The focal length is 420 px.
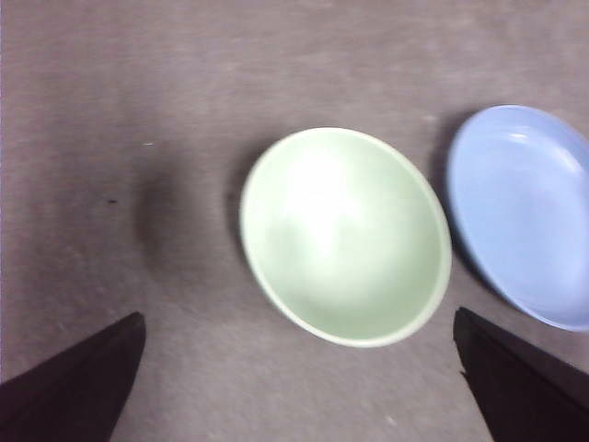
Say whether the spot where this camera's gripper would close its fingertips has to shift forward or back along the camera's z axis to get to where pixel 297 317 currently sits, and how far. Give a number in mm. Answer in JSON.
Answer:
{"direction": "forward", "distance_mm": 105}

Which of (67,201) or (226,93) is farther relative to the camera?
(226,93)

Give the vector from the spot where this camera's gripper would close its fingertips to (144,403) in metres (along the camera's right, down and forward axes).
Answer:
(-0.090, 0.073, 0.114)

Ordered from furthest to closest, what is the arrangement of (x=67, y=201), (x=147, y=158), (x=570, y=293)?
(x=570, y=293) → (x=147, y=158) → (x=67, y=201)

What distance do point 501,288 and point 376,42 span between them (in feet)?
0.797

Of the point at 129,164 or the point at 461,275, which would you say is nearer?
the point at 129,164

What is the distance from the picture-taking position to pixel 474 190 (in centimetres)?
36.5

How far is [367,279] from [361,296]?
1.6 centimetres

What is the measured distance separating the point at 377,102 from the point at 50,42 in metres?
0.252

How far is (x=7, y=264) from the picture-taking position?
23.6 centimetres

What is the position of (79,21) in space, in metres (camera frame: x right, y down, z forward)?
(-0.158, -0.142, 0.298)

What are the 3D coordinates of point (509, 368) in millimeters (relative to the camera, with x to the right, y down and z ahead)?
(46, 33, 93)

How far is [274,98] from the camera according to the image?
333 millimetres

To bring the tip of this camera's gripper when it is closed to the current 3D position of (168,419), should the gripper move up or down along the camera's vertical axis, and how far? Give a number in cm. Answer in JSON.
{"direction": "down", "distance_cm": 8.3}

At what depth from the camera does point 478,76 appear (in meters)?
0.422

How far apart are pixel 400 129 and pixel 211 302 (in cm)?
22.0

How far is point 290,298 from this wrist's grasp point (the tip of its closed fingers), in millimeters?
137

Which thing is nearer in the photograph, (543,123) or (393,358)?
(393,358)

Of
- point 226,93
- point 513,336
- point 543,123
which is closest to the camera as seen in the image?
point 513,336

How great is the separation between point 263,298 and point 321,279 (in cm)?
4.2

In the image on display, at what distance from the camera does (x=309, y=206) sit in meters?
0.305

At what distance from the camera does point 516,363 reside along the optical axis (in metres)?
0.090

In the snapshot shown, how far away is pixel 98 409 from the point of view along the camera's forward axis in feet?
0.325

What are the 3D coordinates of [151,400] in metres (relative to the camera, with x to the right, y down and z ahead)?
(-0.085, 0.102, 0.239)

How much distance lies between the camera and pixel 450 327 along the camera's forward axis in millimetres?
321

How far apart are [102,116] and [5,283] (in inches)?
4.71

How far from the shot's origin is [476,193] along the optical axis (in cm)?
36.4
